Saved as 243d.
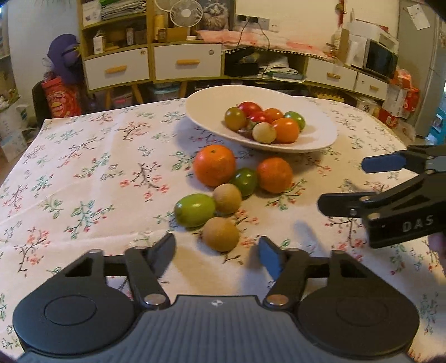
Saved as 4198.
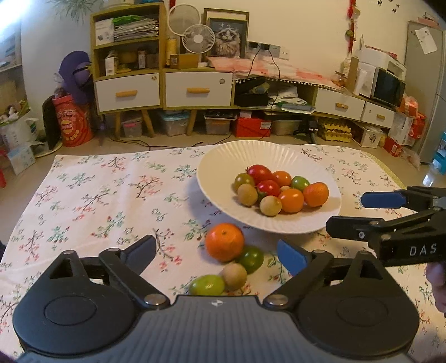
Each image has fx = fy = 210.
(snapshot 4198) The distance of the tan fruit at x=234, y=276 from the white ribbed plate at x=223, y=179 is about 15 cm.
